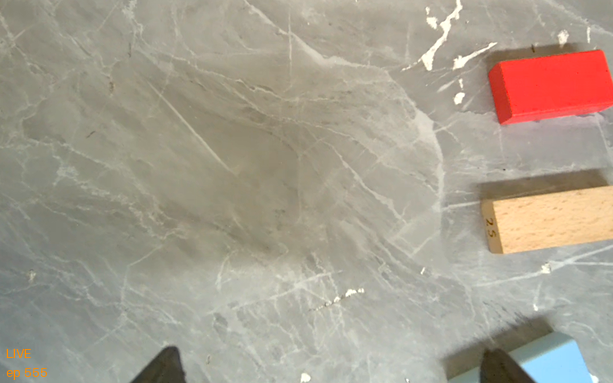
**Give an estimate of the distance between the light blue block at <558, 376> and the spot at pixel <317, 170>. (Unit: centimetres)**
Roughly 14.1 centimetres

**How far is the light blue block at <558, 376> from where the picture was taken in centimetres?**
Roughly 17.2 centimetres

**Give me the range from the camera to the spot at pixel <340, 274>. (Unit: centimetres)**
Roughly 19.2 centimetres

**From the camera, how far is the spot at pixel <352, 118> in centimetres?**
Roughly 20.3 centimetres

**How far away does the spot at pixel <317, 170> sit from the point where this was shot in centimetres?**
Roughly 19.9 centimetres

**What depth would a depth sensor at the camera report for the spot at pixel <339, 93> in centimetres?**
Roughly 20.5 centimetres

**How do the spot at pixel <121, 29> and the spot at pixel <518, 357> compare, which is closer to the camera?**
The spot at pixel <518, 357>

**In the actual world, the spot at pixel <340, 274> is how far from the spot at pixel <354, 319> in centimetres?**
Roughly 2.1 centimetres

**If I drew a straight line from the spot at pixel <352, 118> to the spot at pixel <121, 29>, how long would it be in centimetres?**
Roughly 13.5 centimetres

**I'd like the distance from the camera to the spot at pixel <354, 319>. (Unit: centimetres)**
Roughly 19.0 centimetres

